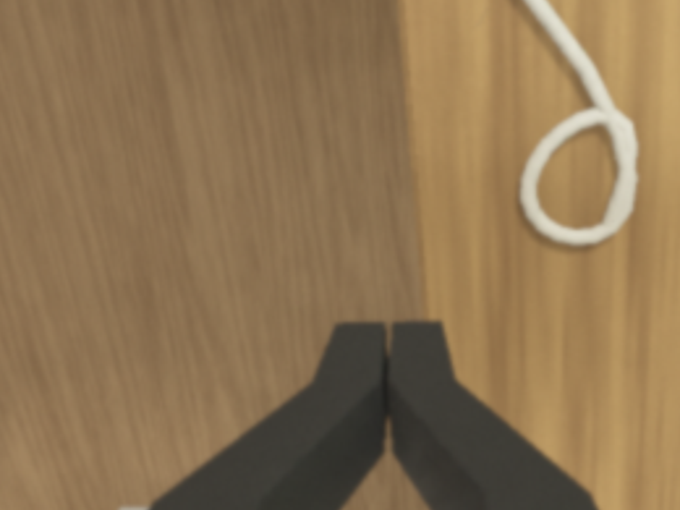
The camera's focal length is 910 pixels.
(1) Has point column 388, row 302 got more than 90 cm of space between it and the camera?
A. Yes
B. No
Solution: A
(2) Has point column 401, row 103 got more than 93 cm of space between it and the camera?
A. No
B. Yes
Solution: B
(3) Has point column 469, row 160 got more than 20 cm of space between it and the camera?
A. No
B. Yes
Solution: B
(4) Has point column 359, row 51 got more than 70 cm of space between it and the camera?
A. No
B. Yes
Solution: B
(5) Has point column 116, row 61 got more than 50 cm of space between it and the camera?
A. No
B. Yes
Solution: B
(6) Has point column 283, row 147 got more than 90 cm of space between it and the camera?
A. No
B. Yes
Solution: B
